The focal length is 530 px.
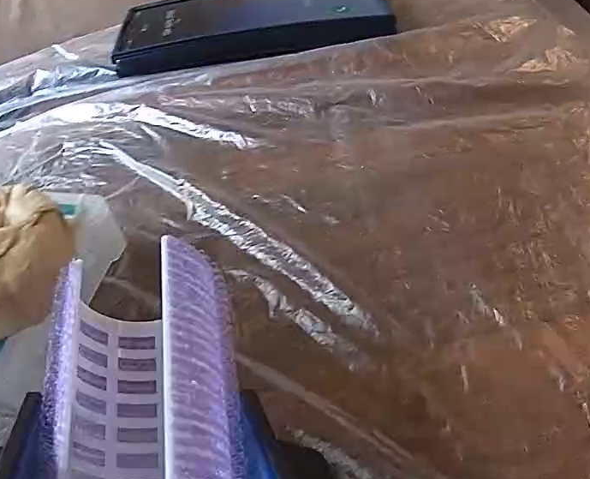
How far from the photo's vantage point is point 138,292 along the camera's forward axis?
0.180m

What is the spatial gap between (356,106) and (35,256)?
15.3cm

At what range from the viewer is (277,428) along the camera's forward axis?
0.143m

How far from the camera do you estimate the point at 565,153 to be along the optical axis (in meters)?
0.199

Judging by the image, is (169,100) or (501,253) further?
(169,100)

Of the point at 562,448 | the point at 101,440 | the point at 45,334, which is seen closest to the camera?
the point at 101,440

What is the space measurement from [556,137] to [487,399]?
124 mm

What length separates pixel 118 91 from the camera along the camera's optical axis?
0.270 meters

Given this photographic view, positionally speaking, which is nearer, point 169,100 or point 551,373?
point 551,373

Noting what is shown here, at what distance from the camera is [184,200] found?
0.679 feet

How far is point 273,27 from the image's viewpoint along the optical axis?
268 mm

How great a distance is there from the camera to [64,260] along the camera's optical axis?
0.149 metres

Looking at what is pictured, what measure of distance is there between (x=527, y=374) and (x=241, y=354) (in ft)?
0.293

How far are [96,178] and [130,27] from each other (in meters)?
0.123

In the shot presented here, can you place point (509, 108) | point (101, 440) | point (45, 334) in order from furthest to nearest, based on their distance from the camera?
point (509, 108) → point (45, 334) → point (101, 440)

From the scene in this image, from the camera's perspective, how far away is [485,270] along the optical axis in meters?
0.169

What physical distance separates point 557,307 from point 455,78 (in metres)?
0.126

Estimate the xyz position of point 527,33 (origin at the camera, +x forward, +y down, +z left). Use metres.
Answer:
(0.262, -0.114, -0.137)

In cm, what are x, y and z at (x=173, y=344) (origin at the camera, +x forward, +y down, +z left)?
(10.0, 2.1, 2.4)

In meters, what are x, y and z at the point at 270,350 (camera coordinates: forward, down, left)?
(0.160, 0.034, 0.007)

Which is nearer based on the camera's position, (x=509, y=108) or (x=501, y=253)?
(x=501, y=253)

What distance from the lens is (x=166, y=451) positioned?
88 millimetres

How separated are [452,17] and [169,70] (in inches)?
6.53
